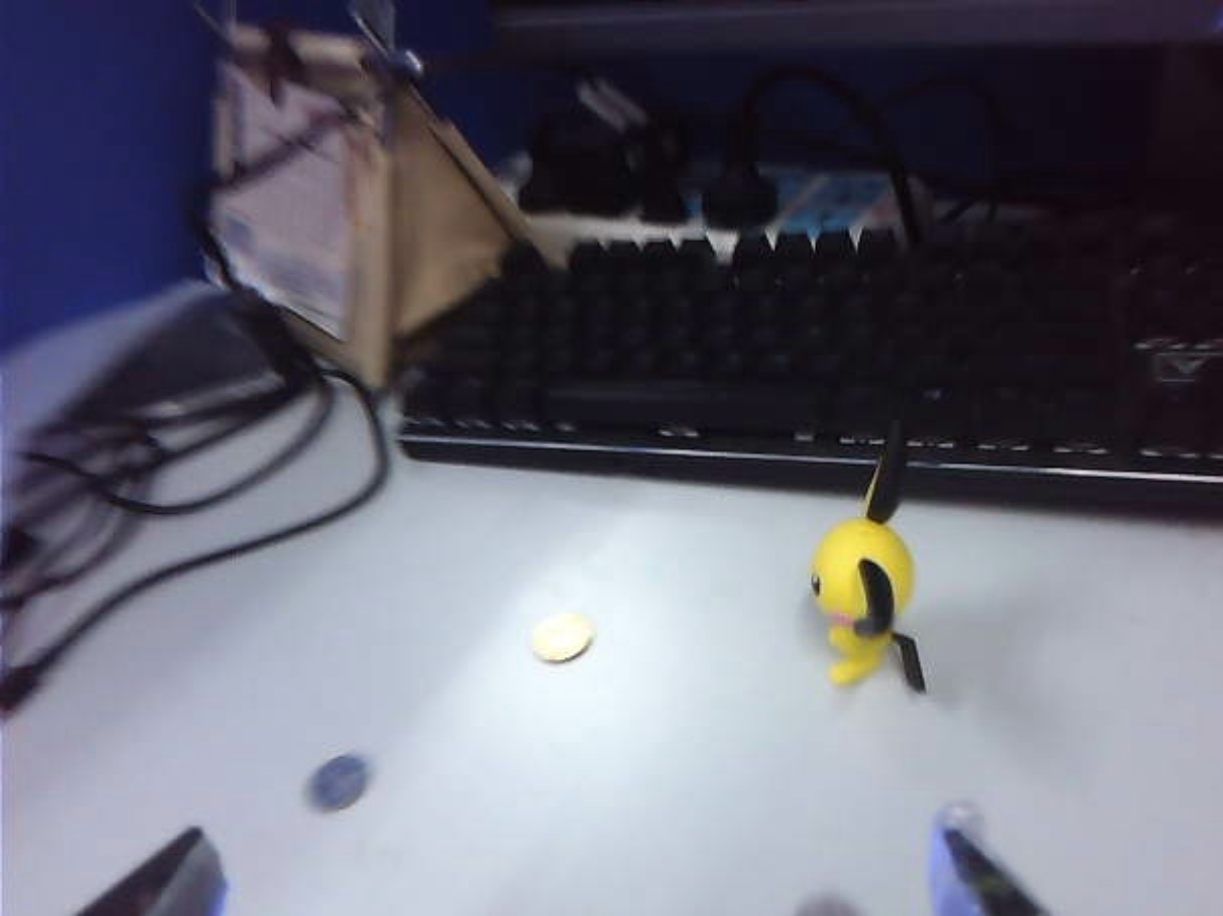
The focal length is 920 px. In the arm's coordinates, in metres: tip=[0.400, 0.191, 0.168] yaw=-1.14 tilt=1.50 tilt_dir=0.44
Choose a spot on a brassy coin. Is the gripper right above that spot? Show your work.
Brassy coin: pixel (562, 638)
Spot straight below the gripper: below the image
Error right in the image ≈ -0.050 m
Error up in the image ≈ 0.165 m
Image right, in the arm's axes = (cos(yaw), sin(yaw)) = (cos(-1.14), sin(-1.14)) = (0.418, -0.909)
Image up, in the arm's axes = (-sin(yaw), cos(yaw)) = (0.909, 0.418)
Move = error right × image right + error up × image up = -0.050 × (0.418, -0.909) + 0.165 × (0.909, 0.418) = (0.129, 0.114) m
Goal = tip + move = (0.400, 0.191) + (0.129, 0.114) = (0.529, 0.305) m
Length of the move = √(0.129² + 0.114²) = 0.172 m
Lined up (within 0.02 m)? 0.172 ≥ 0.02, so no
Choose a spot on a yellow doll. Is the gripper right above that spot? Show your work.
Yellow doll: pixel (866, 586)
Spot straight below the gripper: below the image
Error right in the image ≈ 0.047 m
Error up in the image ≈ 0.124 m
Image right, in the arm's axes = (cos(yaw), sin(yaw)) = (cos(-1.14), sin(-1.14)) = (0.418, -0.909)
Image up, in the arm's axes = (-sin(yaw), cos(yaw)) = (0.909, 0.418)
Move = error right × image right + error up × image up = 0.047 × (0.418, -0.909) + 0.124 × (0.909, 0.418) = (0.132, 0.009) m
Goal = tip + move = (0.400, 0.191) + (0.132, 0.009) = (0.532, 0.200) m
Length of the move = √(0.132² + 0.009²) = 0.132 m
Lined up (within 0.02 m)? 0.132 ≥ 0.02, so no
